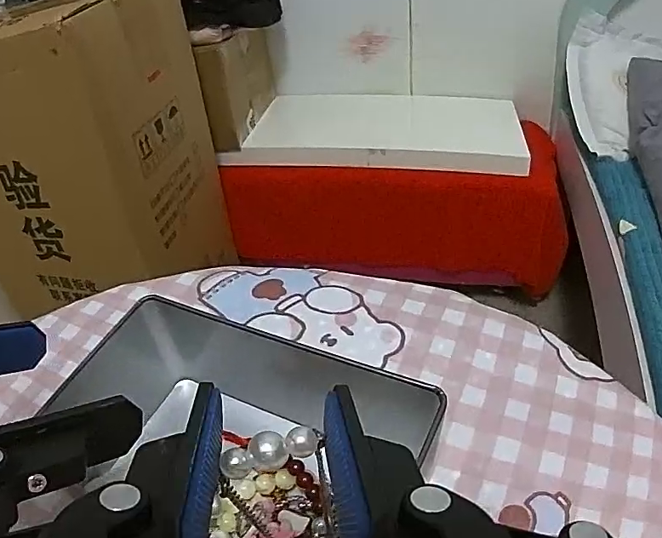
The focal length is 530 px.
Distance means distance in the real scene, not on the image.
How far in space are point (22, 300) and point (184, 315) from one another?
3.304 ft

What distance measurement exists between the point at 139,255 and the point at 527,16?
1.017 meters

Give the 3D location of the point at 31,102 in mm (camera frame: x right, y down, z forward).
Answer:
(-437, -250, 661)

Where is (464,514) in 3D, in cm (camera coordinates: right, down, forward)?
(2.1, 3.7, 7.3)

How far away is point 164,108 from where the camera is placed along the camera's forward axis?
33.09 inches

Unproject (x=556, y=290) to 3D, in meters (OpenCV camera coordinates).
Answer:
(0.567, 0.053, 1.235)

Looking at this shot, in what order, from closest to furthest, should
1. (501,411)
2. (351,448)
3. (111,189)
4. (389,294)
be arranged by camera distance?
(351,448) < (501,411) < (389,294) < (111,189)

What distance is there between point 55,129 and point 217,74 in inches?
16.04

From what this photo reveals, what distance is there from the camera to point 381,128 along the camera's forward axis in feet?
3.789

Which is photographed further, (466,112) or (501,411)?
(466,112)

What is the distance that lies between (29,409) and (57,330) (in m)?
0.065

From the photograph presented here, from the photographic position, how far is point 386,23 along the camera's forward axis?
1.183 m

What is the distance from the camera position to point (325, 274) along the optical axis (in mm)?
331

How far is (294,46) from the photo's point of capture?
1263 millimetres

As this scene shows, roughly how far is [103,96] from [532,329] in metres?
0.644

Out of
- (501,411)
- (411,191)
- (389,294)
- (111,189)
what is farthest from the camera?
(411,191)

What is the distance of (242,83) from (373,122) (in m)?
0.310

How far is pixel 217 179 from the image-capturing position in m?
1.087

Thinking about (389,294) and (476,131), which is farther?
(476,131)

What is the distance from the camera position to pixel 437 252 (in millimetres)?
1159

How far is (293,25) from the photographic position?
122.3 centimetres

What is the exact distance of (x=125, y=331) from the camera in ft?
0.725
